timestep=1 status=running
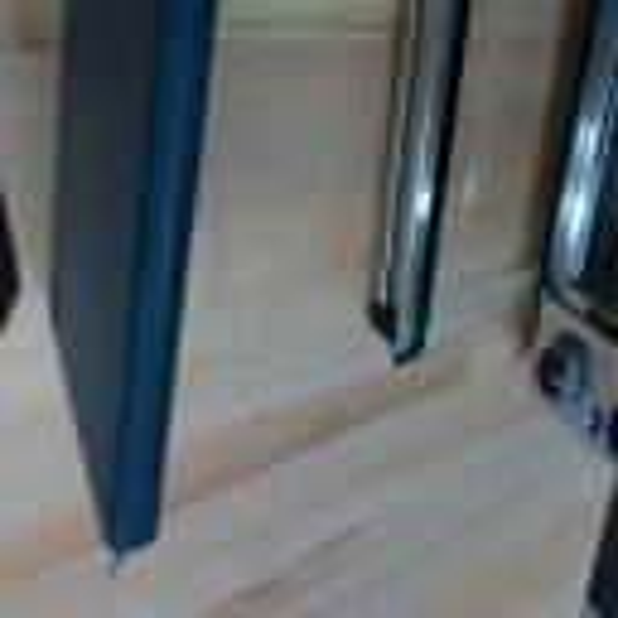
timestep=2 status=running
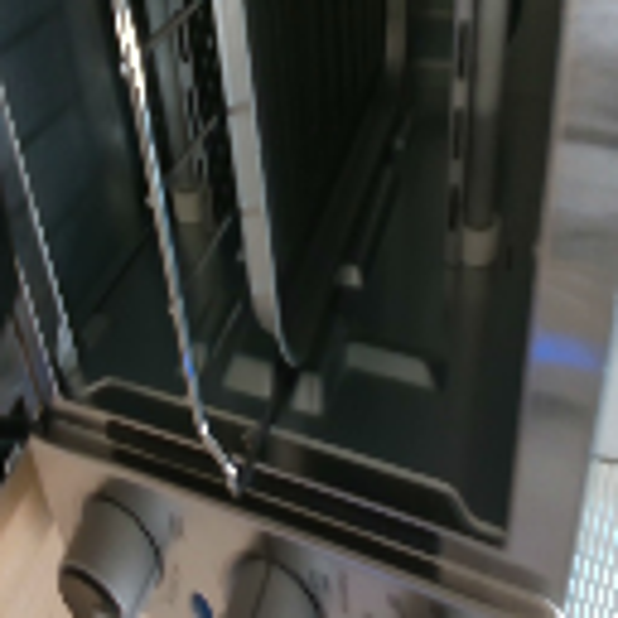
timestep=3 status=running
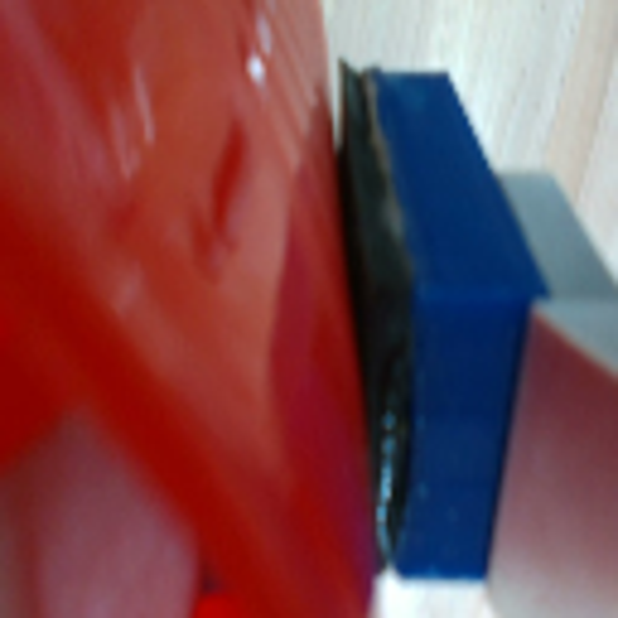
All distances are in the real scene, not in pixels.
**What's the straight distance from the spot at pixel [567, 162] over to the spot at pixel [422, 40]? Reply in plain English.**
The distance separating the spot at pixel [567, 162] and the spot at pixel [422, 40] is roughly 5 inches.

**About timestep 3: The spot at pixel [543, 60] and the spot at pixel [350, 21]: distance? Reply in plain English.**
The actual distance between the spot at pixel [543, 60] and the spot at pixel [350, 21] is close to 5 inches.

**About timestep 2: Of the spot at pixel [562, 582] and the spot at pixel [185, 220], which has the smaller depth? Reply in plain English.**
In the comparison between the spot at pixel [562, 582] and the spot at pixel [185, 220], the closer to the camera is the spot at pixel [562, 582].

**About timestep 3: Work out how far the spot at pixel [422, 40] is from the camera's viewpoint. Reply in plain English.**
The estimated depth of the spot at pixel [422, 40] from the camera is 16 inches.

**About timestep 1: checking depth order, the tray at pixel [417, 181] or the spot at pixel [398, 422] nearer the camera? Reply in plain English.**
Of the tray at pixel [417, 181] and the spot at pixel [398, 422], nearest the camera position is the tray at pixel [417, 181].

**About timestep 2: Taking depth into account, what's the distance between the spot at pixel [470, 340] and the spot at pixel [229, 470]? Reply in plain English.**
A string stretched from the spot at pixel [470, 340] to the spot at pixel [229, 470] would measure 4 inches.

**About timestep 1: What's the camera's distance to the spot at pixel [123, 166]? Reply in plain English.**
The estimated depth of the spot at pixel [123, 166] from the camera is 8 inches.

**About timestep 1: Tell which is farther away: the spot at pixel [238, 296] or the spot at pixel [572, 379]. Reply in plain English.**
Between the spot at pixel [238, 296] and the spot at pixel [572, 379], the one lying at greater depth is the spot at pixel [572, 379].

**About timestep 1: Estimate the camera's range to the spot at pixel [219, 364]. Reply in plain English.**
Seen from the camera, the spot at pixel [219, 364] lies at a depth of 16 inches.

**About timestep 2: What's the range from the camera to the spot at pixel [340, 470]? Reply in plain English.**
The camera sees the spot at pixel [340, 470] at a depth of 8 inches.

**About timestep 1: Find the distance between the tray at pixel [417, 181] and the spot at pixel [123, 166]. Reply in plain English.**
The distance separating the tray at pixel [417, 181] and the spot at pixel [123, 166] is roughly 9 inches.

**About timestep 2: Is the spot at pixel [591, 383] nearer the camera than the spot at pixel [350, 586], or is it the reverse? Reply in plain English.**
Out of the spot at pixel [591, 383] and the spot at pixel [350, 586], closest to the camera is the spot at pixel [591, 383].

